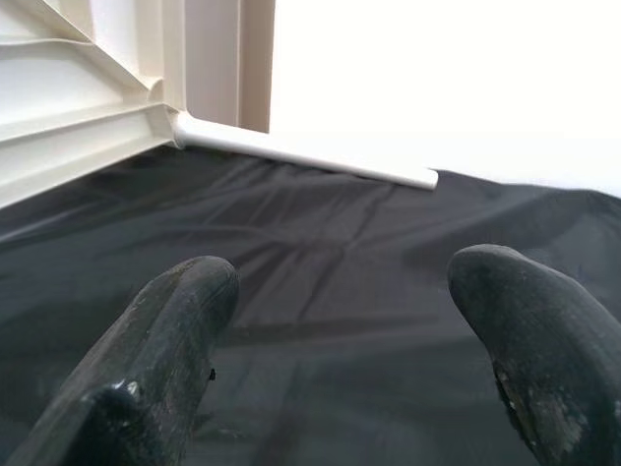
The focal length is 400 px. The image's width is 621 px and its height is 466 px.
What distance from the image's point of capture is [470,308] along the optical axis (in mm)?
92

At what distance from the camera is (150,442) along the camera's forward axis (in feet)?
0.200

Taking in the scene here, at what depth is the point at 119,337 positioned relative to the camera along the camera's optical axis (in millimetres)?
62

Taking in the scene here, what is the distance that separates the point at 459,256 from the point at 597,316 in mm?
37

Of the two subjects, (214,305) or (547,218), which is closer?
(214,305)

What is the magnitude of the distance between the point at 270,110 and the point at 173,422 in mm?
639

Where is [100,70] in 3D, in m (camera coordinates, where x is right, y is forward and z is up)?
(-0.217, 0.407, 0.168)

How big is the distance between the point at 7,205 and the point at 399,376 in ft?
1.230

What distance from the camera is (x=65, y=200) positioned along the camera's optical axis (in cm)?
39.5

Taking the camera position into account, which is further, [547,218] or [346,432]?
[547,218]

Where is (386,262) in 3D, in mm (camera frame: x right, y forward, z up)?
(65, 344, -25)

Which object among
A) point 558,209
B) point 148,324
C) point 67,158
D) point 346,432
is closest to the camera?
point 148,324

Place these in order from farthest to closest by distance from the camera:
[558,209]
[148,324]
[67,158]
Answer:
[558,209] > [67,158] > [148,324]

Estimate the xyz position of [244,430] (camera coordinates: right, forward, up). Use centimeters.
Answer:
(-3.2, 19.1, -9.5)

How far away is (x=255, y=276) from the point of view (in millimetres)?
310

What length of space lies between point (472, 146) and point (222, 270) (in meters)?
0.566

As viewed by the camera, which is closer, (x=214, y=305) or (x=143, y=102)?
(x=214, y=305)

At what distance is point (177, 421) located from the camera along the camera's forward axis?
0.068 m

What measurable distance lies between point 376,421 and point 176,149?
0.498 metres

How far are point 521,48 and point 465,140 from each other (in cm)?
13.6

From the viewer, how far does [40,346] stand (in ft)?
0.752

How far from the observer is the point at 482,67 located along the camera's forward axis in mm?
550

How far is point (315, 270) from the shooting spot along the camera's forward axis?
1.061 feet
